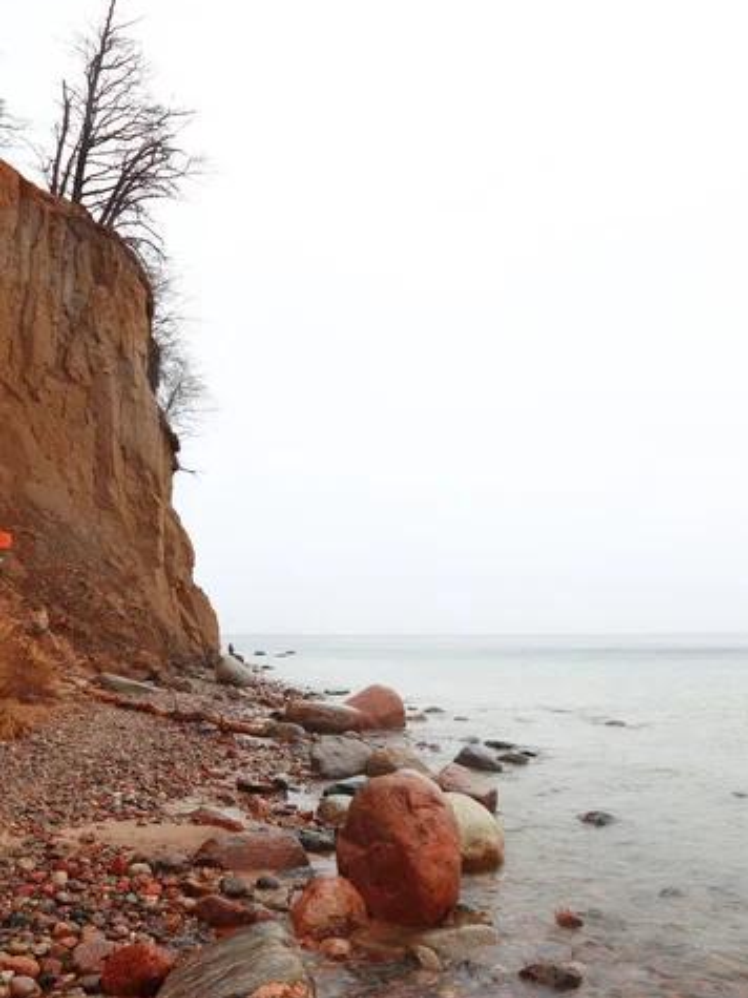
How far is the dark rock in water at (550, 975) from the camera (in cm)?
402.0
